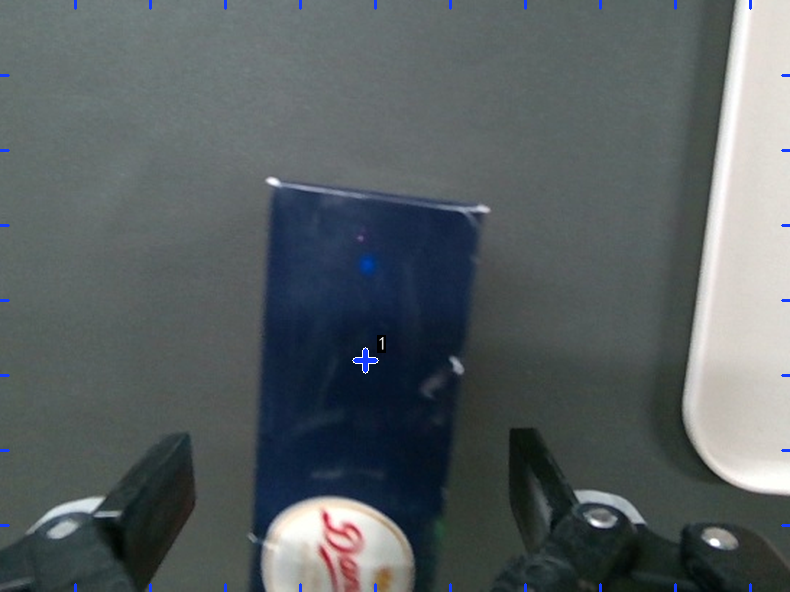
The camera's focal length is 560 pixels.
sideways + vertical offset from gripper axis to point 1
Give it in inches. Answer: Right 0.2 in, then up 1.0 in
